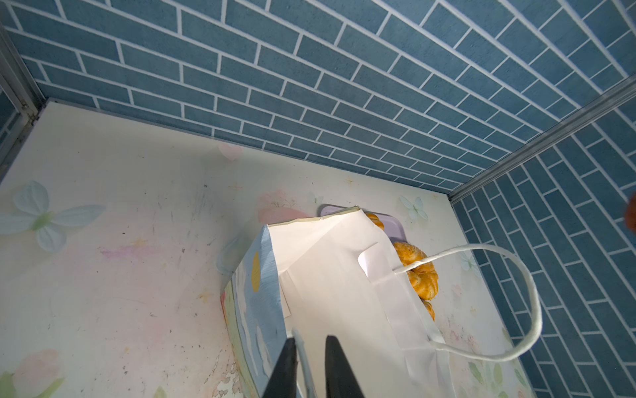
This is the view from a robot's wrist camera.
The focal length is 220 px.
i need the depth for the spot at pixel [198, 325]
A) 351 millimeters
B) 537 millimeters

A) 351 millimeters

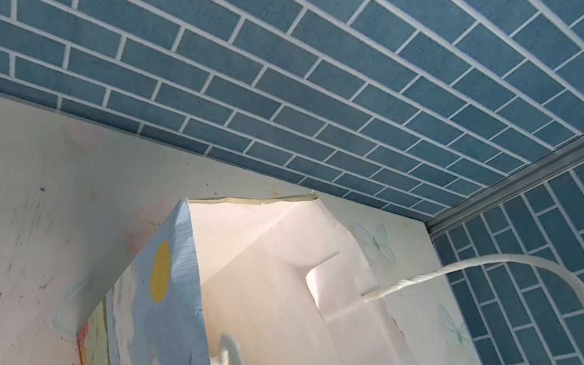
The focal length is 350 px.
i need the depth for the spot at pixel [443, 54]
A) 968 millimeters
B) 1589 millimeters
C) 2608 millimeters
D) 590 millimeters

D) 590 millimeters

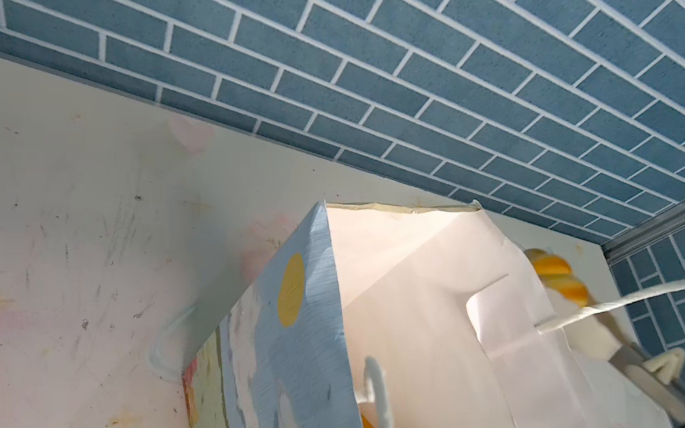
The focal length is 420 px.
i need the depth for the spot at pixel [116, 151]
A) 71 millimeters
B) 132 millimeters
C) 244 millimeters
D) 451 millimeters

D) 451 millimeters

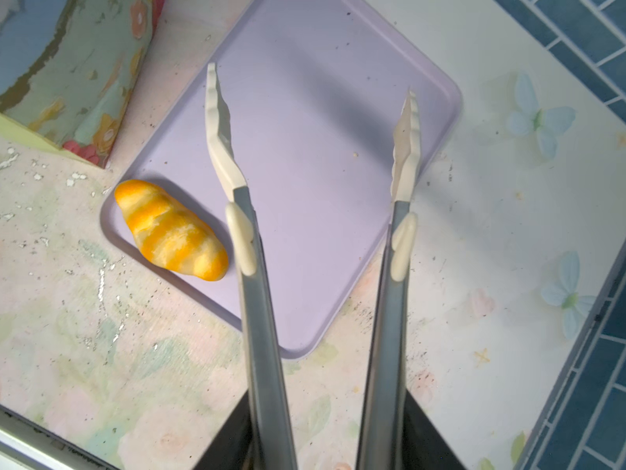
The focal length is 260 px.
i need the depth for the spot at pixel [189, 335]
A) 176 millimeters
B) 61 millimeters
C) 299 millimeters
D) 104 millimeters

C) 299 millimeters

